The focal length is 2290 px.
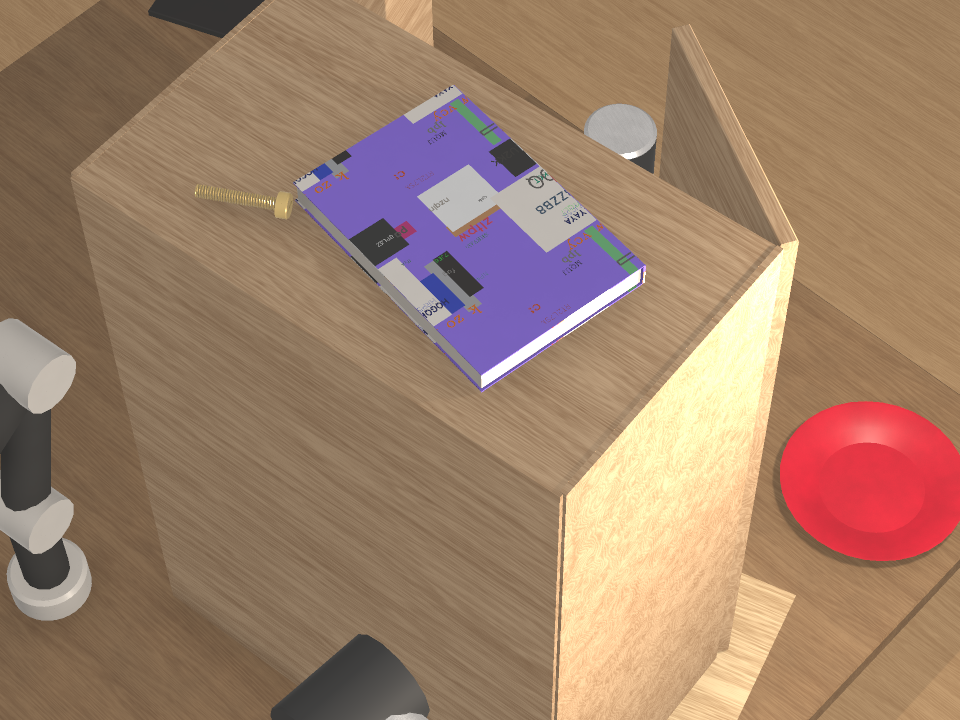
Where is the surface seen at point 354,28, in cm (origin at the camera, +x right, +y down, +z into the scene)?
(-9.4, -24.8, 171.4)

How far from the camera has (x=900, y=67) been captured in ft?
10.96

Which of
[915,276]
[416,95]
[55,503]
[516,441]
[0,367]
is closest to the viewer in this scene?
[516,441]

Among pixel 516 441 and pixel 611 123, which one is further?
pixel 611 123

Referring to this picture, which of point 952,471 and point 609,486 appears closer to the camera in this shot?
point 609,486

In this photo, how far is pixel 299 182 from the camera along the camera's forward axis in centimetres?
160.4

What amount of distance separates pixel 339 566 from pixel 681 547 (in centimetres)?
27.1

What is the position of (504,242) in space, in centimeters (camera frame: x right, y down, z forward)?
(1.7, -8.1, 157.2)

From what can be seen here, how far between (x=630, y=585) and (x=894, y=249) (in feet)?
5.03

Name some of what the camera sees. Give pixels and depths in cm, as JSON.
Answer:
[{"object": "bolt", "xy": [249, 199], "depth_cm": 160.7}]

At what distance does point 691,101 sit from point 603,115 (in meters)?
0.62

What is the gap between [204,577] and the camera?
204.9cm

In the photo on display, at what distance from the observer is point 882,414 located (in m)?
2.23

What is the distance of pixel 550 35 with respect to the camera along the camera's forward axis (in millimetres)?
3383

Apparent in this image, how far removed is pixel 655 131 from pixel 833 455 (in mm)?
377

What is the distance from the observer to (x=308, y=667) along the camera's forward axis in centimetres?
203.4

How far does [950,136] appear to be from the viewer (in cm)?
326.5

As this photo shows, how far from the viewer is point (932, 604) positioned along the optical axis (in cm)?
283.7
